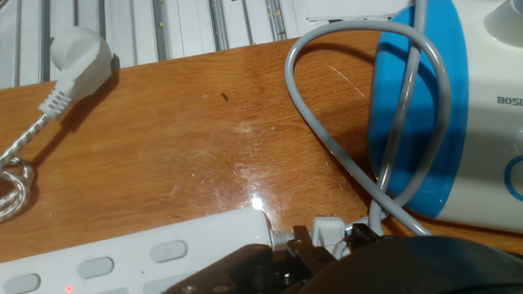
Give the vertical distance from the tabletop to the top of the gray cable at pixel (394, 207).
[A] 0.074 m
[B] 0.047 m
[B]
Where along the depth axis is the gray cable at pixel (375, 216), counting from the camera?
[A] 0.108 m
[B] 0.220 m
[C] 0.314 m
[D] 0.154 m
[B]
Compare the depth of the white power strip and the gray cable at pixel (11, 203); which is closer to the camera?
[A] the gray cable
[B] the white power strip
[B]
